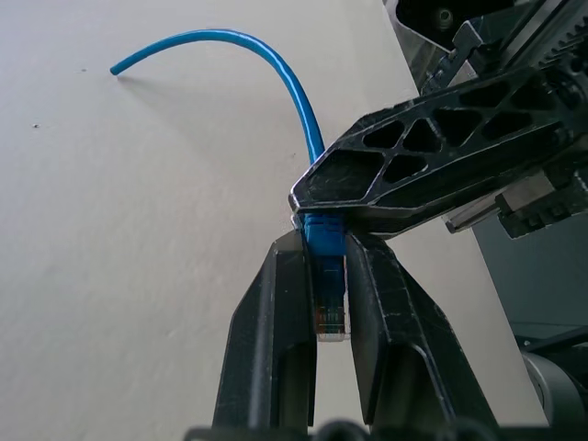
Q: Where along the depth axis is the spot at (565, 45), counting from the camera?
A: 0.095 meters
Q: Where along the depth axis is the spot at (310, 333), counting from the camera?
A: 0.061 meters
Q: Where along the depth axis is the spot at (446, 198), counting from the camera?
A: 0.090 meters
